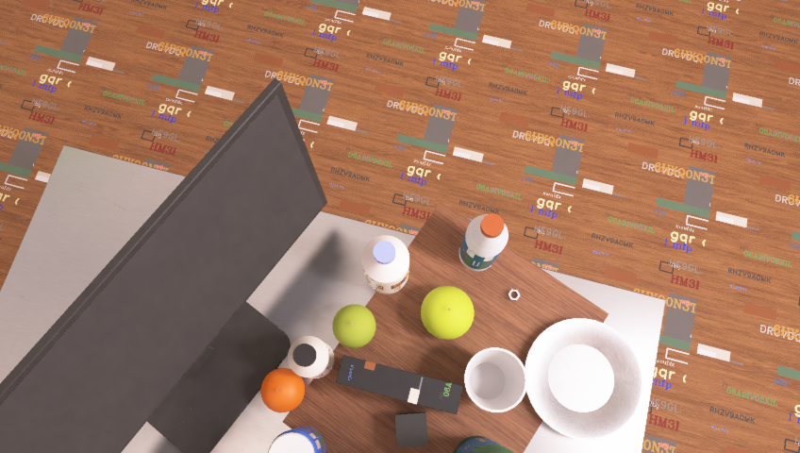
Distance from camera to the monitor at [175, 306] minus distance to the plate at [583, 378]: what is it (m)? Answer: -0.247
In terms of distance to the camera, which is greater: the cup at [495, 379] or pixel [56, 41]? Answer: pixel [56, 41]
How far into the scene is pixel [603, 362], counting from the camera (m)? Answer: 0.927
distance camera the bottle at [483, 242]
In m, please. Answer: 0.834
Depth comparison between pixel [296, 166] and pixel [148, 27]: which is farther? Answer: pixel [148, 27]
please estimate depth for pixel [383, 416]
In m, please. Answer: 0.911
